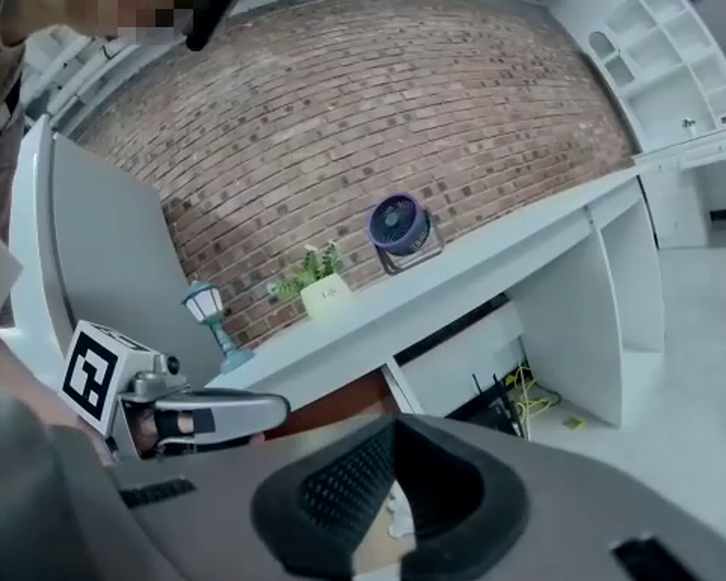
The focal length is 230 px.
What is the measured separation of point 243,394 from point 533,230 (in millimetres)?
386

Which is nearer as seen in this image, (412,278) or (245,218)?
(412,278)

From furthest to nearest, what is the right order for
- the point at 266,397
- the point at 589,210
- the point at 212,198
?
the point at 212,198
the point at 589,210
the point at 266,397

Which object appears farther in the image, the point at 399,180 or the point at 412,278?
the point at 399,180

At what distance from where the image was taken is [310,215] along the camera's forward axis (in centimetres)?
83.6

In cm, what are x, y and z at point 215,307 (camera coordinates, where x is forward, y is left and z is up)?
(40.3, 28.3, -2.8)

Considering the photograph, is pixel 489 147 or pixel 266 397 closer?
pixel 266 397

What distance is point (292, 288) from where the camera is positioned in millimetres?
591

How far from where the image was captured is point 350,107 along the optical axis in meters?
0.827

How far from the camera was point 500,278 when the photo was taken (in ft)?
1.090

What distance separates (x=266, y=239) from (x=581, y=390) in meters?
1.263

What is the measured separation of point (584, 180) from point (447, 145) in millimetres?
941

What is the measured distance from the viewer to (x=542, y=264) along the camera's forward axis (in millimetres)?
335

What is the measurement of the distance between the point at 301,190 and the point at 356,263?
35.1 centimetres

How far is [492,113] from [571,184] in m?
0.597

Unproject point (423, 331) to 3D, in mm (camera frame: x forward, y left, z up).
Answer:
(330, -91, -62)

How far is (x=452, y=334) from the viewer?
2.671 ft

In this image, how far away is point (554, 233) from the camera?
331 millimetres

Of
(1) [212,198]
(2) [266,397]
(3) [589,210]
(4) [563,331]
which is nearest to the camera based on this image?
(2) [266,397]

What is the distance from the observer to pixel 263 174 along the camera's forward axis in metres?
0.820

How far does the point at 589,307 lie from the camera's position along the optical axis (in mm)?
409

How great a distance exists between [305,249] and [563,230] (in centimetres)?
78.3

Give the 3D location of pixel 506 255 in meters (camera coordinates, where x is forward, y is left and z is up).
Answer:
(0.329, -0.236, 0.061)
